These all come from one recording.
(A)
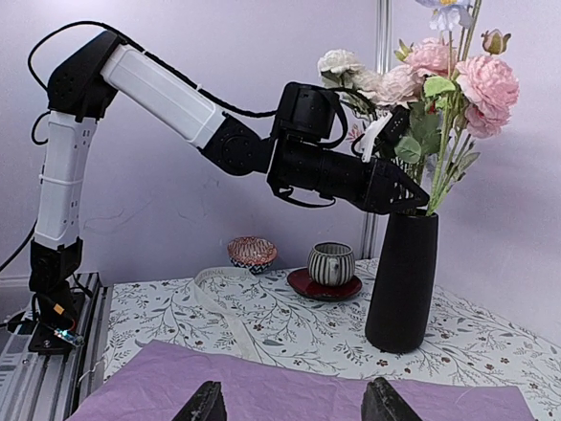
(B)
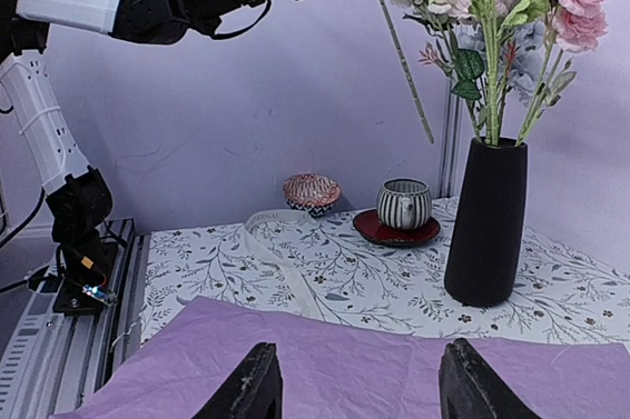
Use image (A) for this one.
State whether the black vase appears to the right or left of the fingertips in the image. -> right
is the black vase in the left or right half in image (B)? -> right
